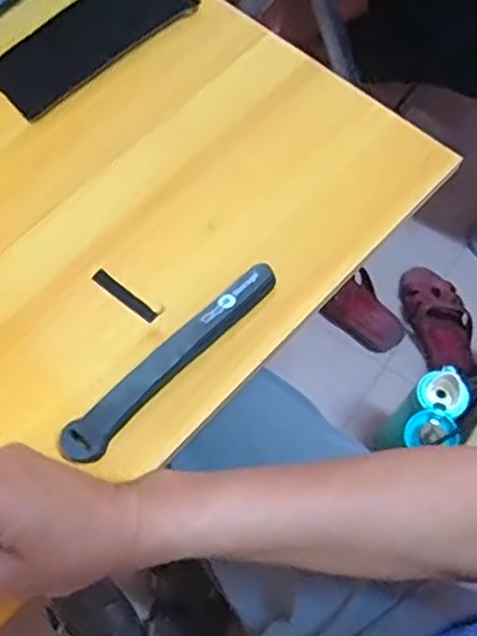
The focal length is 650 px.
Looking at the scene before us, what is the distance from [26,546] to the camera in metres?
0.311

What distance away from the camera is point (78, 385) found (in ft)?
1.591

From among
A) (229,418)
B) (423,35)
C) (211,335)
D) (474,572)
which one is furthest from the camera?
(423,35)

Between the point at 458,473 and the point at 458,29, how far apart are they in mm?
725

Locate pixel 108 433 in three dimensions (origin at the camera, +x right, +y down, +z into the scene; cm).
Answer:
(-8.9, 8.0, 43.3)

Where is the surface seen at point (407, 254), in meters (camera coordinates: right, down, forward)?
(0.274, -0.098, 1.102)

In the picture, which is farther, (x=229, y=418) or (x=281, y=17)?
(x=281, y=17)

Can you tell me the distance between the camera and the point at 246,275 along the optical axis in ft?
1.618

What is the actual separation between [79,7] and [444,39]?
20.26 inches

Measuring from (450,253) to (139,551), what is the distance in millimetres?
909

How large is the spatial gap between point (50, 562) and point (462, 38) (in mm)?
842

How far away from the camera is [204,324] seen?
472mm

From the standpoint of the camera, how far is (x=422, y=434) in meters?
0.762

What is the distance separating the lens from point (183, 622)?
808mm

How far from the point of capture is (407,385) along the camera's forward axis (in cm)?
101.5

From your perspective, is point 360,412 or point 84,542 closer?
point 84,542

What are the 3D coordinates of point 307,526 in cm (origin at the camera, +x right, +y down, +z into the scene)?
(3.7, 11.2, 33.8)

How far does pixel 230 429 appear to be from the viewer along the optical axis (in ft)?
1.715

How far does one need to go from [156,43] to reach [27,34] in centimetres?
11.7

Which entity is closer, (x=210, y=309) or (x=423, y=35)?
(x=210, y=309)

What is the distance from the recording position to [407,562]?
0.346 metres

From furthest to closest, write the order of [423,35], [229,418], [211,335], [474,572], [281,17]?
[281,17] → [423,35] → [229,418] → [211,335] → [474,572]
